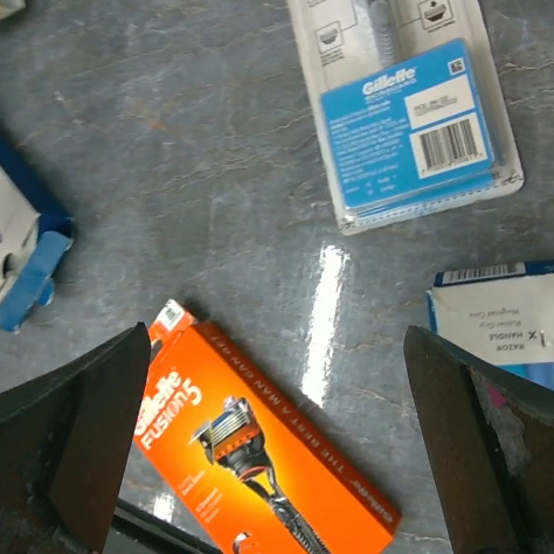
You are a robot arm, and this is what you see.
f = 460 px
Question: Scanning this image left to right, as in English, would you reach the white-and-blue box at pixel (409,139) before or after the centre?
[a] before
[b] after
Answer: b

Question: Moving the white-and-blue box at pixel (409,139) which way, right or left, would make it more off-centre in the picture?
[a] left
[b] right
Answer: b

